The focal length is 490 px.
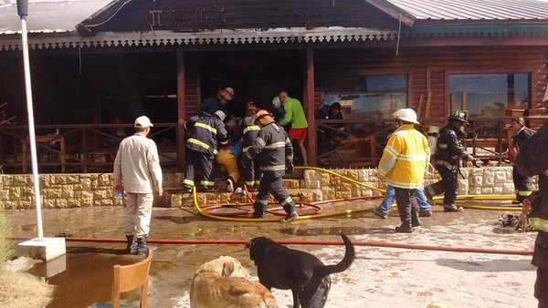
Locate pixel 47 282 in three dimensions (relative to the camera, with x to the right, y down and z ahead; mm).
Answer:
(-2391, 1362, 5137)

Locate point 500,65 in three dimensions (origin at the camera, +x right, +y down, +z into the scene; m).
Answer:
(5.67, -2.23, 12.23)

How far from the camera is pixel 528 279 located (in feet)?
15.9

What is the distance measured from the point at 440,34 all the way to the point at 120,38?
6608 millimetres

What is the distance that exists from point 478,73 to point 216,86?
6699 millimetres

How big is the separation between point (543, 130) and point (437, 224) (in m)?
4.76

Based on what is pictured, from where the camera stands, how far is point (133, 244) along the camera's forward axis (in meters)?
6.33

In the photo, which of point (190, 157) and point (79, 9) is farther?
point (79, 9)

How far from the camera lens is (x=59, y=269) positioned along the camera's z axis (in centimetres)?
565

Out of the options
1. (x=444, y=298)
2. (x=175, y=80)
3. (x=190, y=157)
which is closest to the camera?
(x=444, y=298)

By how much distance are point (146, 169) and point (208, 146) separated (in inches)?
108

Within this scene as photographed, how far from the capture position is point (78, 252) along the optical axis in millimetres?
6383

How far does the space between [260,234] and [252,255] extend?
280 centimetres

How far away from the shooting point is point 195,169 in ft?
31.3

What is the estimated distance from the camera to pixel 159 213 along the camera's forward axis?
8953 millimetres

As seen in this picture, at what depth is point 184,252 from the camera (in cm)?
622

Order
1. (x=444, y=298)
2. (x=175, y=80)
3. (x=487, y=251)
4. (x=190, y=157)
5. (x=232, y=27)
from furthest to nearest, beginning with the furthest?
(x=175, y=80) → (x=232, y=27) → (x=190, y=157) → (x=487, y=251) → (x=444, y=298)

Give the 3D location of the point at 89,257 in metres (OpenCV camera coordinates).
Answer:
(-2.32, 1.31, 6.14)

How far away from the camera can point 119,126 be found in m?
10.1

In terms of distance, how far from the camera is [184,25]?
36.3 feet

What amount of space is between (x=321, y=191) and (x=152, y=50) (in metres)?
4.63

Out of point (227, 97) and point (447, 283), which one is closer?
point (447, 283)

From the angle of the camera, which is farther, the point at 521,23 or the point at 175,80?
the point at 175,80
